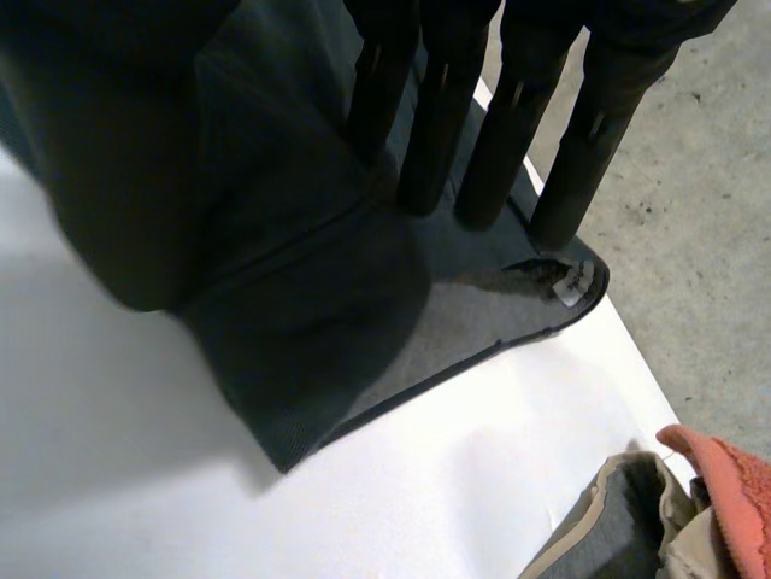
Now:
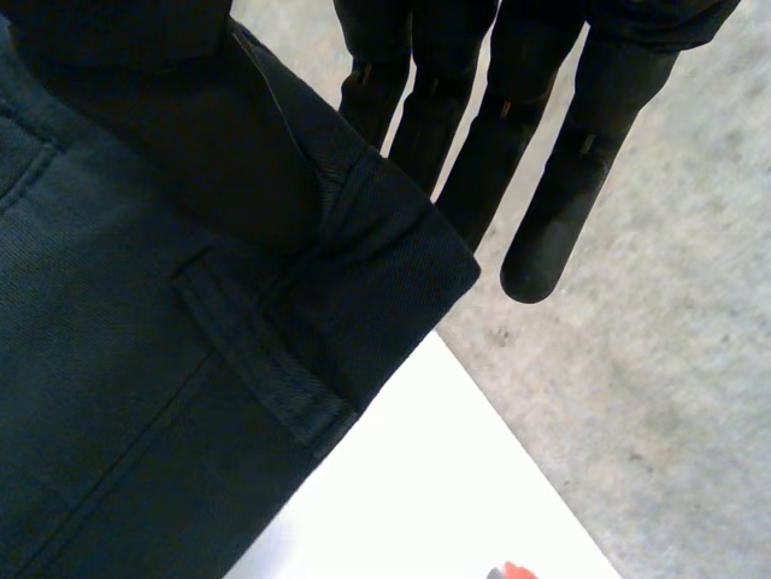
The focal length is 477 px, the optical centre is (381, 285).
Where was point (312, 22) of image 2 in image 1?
out of view
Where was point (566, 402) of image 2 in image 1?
[713, 301]
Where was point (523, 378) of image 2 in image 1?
[657, 265]
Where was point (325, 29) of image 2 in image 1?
out of view
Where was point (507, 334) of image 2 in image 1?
[651, 211]
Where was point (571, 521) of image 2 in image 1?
hidden
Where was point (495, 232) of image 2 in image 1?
[665, 80]
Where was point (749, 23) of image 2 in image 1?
out of view
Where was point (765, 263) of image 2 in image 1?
out of view
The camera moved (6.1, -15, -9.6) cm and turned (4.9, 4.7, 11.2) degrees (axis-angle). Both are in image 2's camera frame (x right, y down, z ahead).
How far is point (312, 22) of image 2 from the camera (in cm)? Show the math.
In image 1: out of view, so can't triangulate
Depth by eye ≈ 77.6 cm
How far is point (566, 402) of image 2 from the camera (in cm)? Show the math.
In image 1: (713, 301)
Lens distortion: small
Without the rotation = (713, 301) rotated by (-4.9, -4.7, -11.2) degrees = (659, 282)
Disparity in y = 282 − 402 = -120 px
Pixels from centre = 282 − 285 = -3 px
Depth = (focal length × move down − pixels from centre × move ahead) / disparity = (477 × (-15) − (-3) × (-9.6)) / (-120) = (-7155 − 28.8) / (-120) = -7183.8 / (-120) = 59.9 cm
